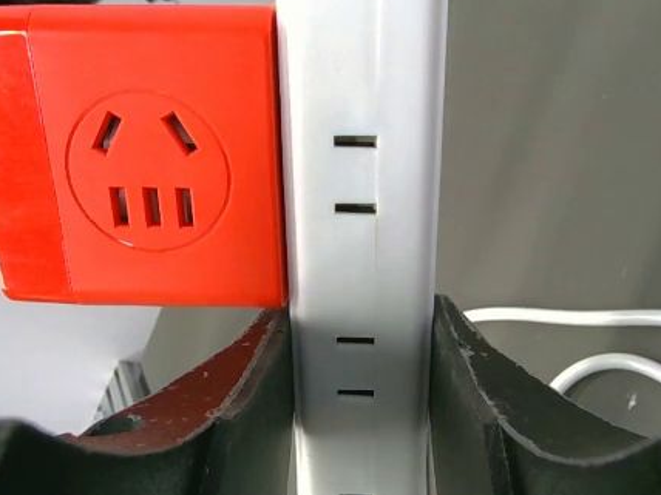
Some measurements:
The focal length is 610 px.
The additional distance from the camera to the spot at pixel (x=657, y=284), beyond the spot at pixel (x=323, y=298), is 13.8 cm.
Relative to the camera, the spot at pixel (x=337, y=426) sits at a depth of 13.3 cm.
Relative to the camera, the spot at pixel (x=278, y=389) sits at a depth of 10.8 cm.
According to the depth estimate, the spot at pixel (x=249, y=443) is 8.2 cm from the camera.
